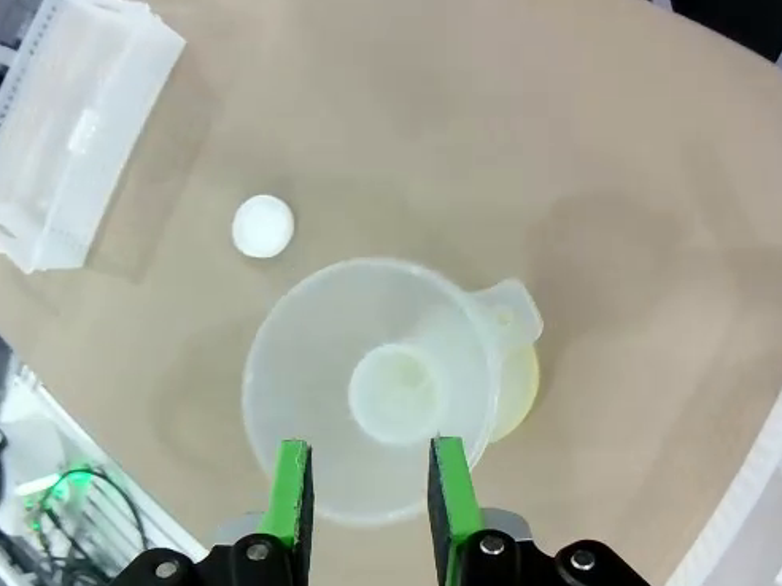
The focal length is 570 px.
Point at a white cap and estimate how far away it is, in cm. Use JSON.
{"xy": [261, 224], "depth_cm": 47.4}
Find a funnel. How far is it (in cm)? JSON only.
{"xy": [379, 359], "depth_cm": 26.1}
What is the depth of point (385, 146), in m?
0.441
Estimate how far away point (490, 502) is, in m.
0.402
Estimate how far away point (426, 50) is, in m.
0.428
